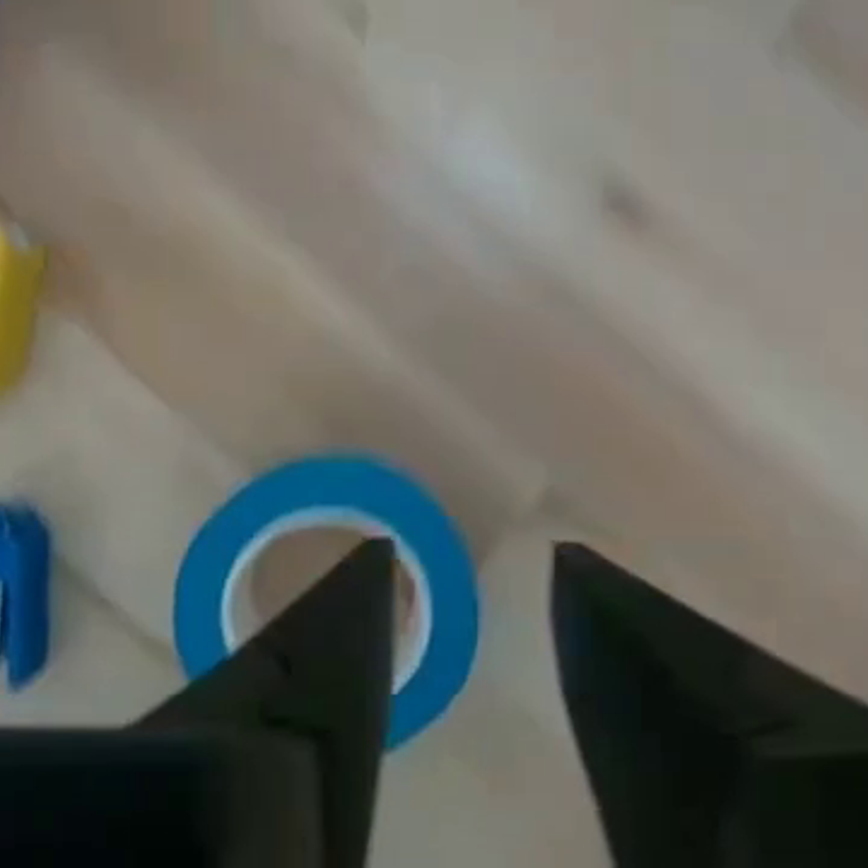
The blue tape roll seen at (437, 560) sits 159 mm from the camera.
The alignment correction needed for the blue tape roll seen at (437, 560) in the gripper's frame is 4 mm to the left and 22 mm down.
